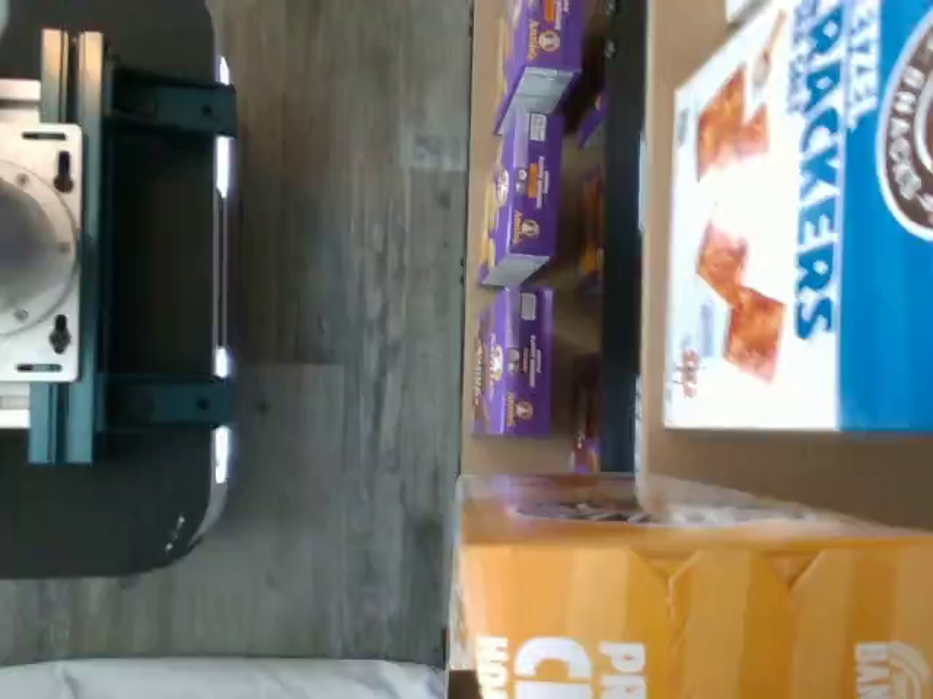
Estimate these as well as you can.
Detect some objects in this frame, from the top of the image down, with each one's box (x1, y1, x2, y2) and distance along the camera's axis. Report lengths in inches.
blue white cracker box: [665, 0, 933, 431]; 9.9 in
purple snack box: [496, 0, 589, 134]; 33.0 in
purple snack box: [577, 93, 608, 149]; 39.0 in
purple snack box: [478, 112, 564, 287]; 32.4 in
purple snack box: [474, 287, 553, 437]; 32.1 in

